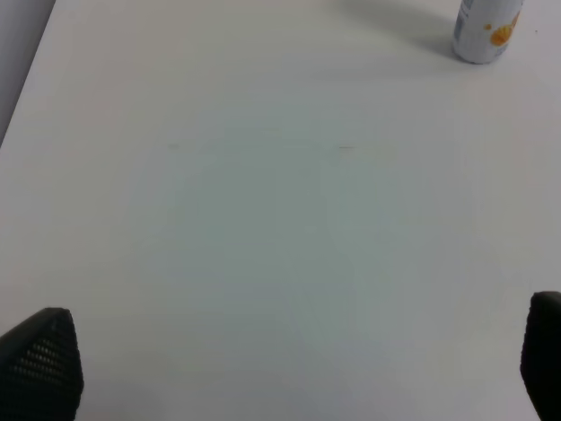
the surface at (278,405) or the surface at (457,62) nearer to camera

The surface at (278,405), I think.

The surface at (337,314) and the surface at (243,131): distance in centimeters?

Roughly 18.1cm in a straight line.

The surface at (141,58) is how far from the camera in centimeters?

Depth: 52.1cm.

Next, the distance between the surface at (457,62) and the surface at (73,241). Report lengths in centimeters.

36.2cm or so.

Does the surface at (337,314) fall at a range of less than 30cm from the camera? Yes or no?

No.

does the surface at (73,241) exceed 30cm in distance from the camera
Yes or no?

Yes.

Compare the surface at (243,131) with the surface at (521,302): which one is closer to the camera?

Closer: the surface at (521,302)

